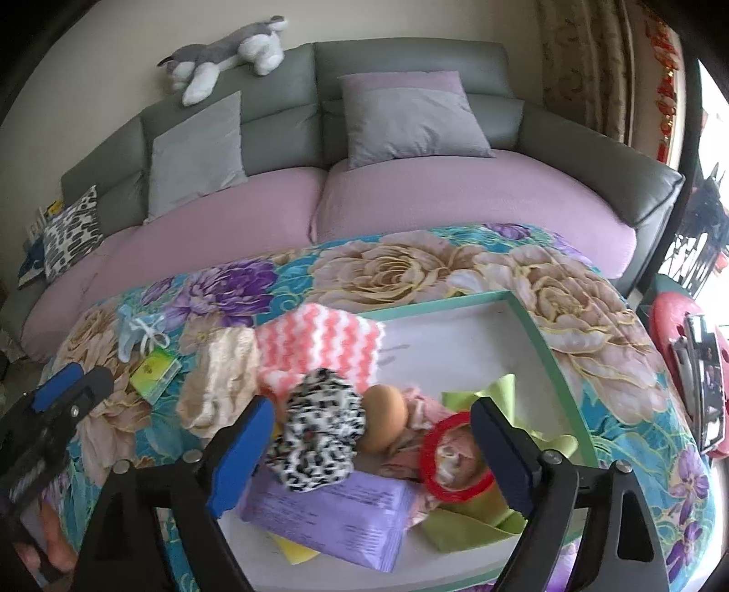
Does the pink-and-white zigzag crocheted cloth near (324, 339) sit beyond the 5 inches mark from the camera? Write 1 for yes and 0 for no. 1
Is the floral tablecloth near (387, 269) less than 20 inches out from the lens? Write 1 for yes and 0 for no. 1
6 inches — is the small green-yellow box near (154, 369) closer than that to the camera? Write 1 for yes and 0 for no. 0
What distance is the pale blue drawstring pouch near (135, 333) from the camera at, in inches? 10.6 inches
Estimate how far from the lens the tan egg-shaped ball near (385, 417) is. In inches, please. 7.0 inches
